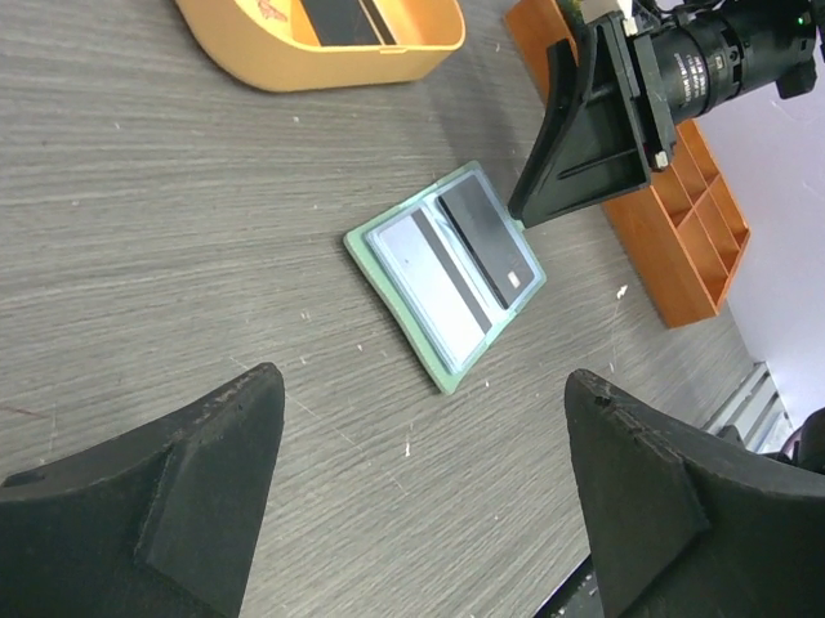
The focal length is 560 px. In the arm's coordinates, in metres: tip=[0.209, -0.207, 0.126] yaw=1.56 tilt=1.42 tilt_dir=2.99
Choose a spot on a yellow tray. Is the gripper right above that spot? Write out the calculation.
Yellow tray: at (310, 58)
Going straight down, the gripper lands at: (233, 456)
Gap right in the picture: about -0.015 m, after correcting for the viewing angle (in raw pixels, the point is right of the landing spot)
Gap up in the picture: about 0.184 m
Picture right, in the arm's axes = (cos(yaw), sin(yaw)) = (cos(1.56), sin(1.56)) = (0.011, 1.000)
Picture up, in the arm's axes = (-sin(yaw), cos(yaw)) = (-1.000, 0.011)
Move = gap right * picture right + gap up * picture up = -0.015 * (0.011, 1.000) + 0.184 * (-1.000, 0.011) = (-0.184, -0.013) m
Goal = tip + move = (0.209, -0.207) + (-0.184, -0.013) = (0.025, -0.220) m
Length of the move = sqrt((-0.184)^2 + (-0.013)^2) = 0.184 m
Lined up (within 0.02 m)? 0.184 >= 0.02, so no
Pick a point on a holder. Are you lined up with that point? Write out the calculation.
Holder: at (446, 375)
Going straight down, the gripper lands at: (233, 456)
Gap right in the picture: about 0.107 m
Gap up in the picture: about 0.060 m
Picture right, in the arm's axes = (cos(yaw), sin(yaw)) = (cos(1.56), sin(1.56)) = (0.011, 1.000)
Picture up, in the arm's axes = (-sin(yaw), cos(yaw)) = (-1.000, 0.011)
Move = gap right * picture right + gap up * picture up = 0.107 * (0.011, 1.000) + 0.060 * (-1.000, 0.011) = (-0.059, 0.108) m
Goal = tip + move = (0.209, -0.207) + (-0.059, 0.108) = (0.150, -0.099) m
Length of the move = sqrt((-0.059)^2 + 0.108^2) = 0.123 m
Lined up (within 0.02 m)? 0.123 >= 0.02, so no
